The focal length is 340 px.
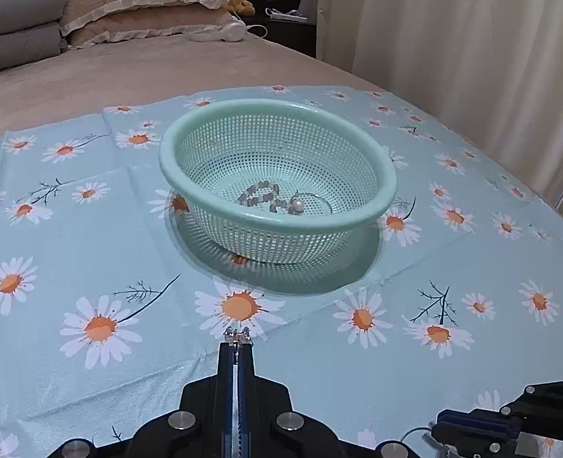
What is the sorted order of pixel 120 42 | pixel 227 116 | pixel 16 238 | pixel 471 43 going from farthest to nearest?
pixel 120 42 → pixel 471 43 → pixel 227 116 → pixel 16 238

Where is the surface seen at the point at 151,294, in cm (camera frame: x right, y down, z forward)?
(-9.8, 4.8, 23.9)

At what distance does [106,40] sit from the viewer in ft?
3.311

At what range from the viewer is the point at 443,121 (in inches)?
46.56

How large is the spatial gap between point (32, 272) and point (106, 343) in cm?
10.1

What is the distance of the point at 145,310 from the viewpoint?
227 mm

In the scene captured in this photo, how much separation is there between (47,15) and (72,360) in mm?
1243

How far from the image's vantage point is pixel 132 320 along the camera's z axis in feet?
0.714

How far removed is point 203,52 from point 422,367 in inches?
37.08

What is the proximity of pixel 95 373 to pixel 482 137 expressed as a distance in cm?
131.4

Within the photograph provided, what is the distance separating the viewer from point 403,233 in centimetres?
34.7

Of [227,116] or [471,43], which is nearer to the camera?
[227,116]

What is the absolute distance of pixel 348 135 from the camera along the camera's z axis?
346 mm

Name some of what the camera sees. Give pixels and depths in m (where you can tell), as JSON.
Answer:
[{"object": "mint basket", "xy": [343, 227], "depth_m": 0.228}, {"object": "bead bracelet", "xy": [259, 193]}, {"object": "small silver charm", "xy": [238, 334]}]

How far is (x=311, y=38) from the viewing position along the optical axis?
1.614 m

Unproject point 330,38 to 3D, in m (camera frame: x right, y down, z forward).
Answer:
(0.272, -0.954, 1.488)

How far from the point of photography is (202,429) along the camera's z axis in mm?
71

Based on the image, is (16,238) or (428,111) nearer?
(16,238)
